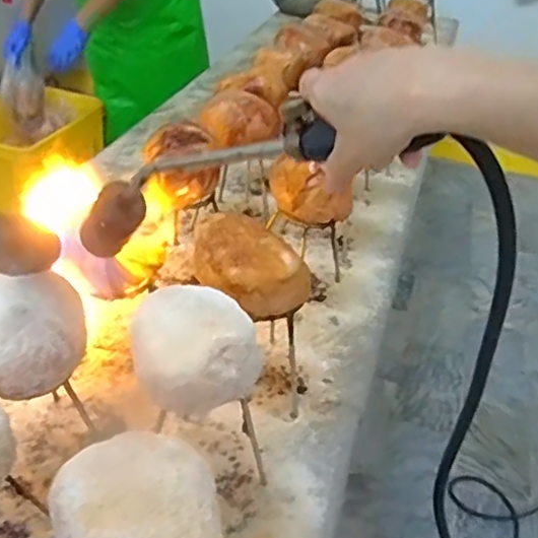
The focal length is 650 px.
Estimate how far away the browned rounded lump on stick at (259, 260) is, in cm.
77.2
